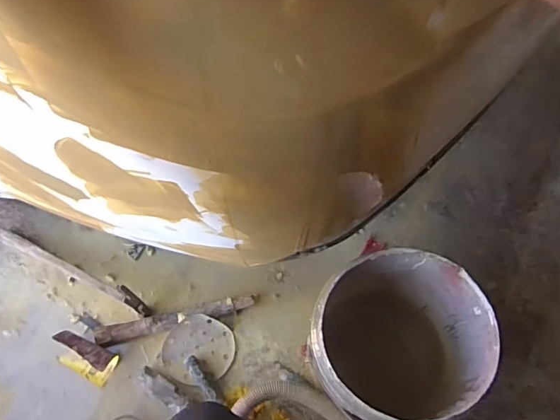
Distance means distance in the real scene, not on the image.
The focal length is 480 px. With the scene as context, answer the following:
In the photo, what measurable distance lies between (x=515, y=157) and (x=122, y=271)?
0.897 m

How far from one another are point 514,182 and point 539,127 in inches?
5.71

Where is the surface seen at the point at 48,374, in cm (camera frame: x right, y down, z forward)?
(-44.7, 31.7, 88.1)

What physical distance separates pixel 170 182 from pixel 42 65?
11.8 centimetres

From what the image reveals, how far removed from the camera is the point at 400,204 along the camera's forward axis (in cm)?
107.1

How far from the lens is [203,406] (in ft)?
2.240

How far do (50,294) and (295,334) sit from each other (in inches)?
20.08

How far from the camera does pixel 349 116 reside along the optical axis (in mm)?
318

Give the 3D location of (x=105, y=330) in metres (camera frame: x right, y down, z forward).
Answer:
(-0.342, 0.236, 0.906)

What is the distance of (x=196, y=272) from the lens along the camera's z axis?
0.981 meters

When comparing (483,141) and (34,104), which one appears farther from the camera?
(483,141)

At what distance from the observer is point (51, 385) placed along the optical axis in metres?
0.874

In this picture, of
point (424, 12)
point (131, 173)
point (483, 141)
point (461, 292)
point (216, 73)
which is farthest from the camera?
point (483, 141)

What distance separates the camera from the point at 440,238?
1.050 m

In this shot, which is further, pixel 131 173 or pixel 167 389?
pixel 167 389

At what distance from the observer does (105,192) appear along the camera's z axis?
1.404ft

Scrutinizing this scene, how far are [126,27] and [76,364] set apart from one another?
816 millimetres

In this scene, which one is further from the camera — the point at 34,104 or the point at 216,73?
the point at 34,104

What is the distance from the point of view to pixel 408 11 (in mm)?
303

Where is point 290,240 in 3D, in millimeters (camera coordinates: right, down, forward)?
(9, 30, 460)

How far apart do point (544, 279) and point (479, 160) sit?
296 millimetres

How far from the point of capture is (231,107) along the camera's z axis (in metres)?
0.279

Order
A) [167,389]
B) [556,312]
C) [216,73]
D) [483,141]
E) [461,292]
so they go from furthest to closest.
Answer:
[483,141], [556,312], [167,389], [461,292], [216,73]
